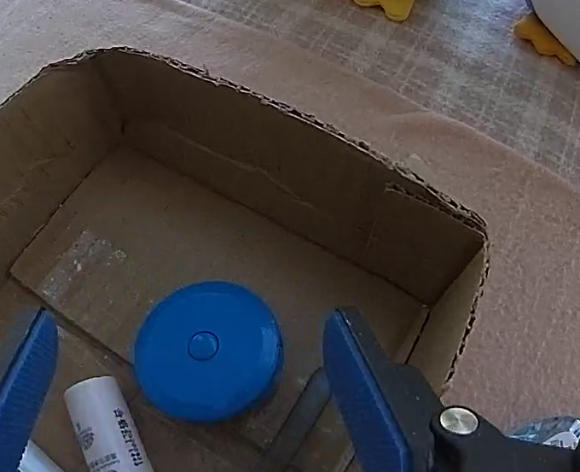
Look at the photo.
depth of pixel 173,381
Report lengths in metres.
Roughly 0.17 metres
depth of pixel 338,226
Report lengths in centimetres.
Roughly 19 centimetres
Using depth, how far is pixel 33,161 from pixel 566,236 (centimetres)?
Roughly 23 centimetres
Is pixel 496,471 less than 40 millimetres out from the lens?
No
